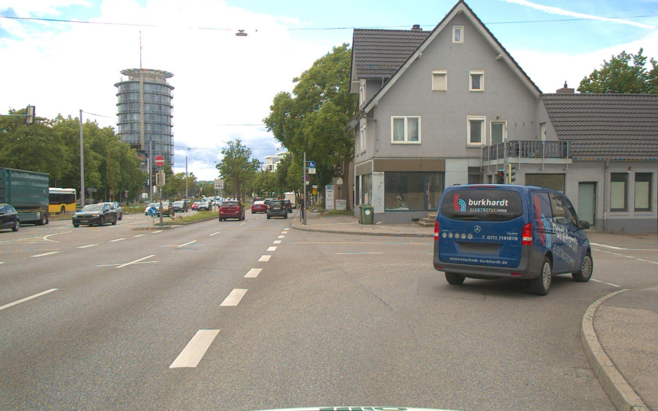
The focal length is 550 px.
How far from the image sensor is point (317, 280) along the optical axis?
10764 millimetres

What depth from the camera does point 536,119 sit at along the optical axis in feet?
104

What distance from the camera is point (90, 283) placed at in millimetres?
9930

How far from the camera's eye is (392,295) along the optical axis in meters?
9.18

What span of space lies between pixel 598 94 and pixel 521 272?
33837 millimetres

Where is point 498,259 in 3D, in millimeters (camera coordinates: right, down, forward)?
(2742, 906, 9234)

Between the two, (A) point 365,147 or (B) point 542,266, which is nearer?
(B) point 542,266

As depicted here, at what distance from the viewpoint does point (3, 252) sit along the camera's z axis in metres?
16.8

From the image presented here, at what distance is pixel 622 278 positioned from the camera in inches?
524

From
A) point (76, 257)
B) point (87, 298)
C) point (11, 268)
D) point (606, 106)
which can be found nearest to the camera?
point (87, 298)

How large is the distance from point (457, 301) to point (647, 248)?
16.2 meters

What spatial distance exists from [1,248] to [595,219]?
2621 cm

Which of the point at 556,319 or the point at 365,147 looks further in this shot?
the point at 365,147

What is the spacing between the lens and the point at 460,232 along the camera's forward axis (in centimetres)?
958

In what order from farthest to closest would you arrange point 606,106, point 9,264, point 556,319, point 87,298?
1. point 606,106
2. point 9,264
3. point 87,298
4. point 556,319

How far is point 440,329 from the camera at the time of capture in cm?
661

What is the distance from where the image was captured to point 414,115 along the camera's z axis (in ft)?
103

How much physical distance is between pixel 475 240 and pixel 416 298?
1485 millimetres

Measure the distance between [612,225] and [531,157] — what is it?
558 centimetres

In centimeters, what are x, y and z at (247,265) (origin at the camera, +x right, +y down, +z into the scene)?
(-204, 143, 1300)

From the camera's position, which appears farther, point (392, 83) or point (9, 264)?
point (392, 83)

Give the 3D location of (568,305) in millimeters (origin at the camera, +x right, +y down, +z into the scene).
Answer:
(3691, 1558, 8746)

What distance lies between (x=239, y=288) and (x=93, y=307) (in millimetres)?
2481
